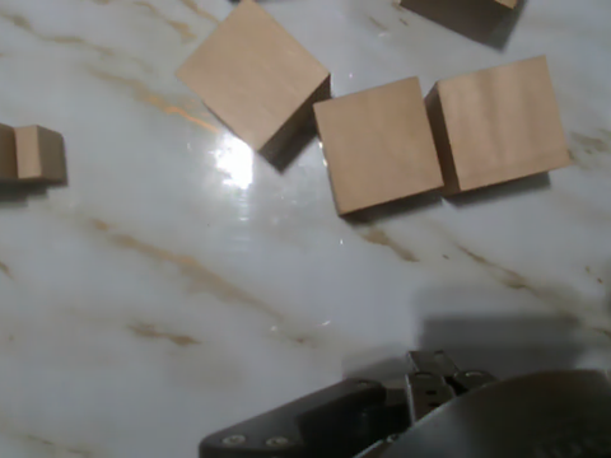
Operator: I want the depth gap: how far behind the spot at pixel (357, 158) is the spot at pixel (173, 26)? [mm]
Robot: 63 mm
Operator: how about the spot at pixel (512, 33), is it farther than 630 mm from the camera
Robot: no
Operator: Does the spot at pixel (94, 132) or the spot at pixel (351, 174) sit farther from the camera?
Robot: the spot at pixel (94, 132)
Operator: Distance of the spot at pixel (248, 154) from camera < 150 mm?
Robot: no
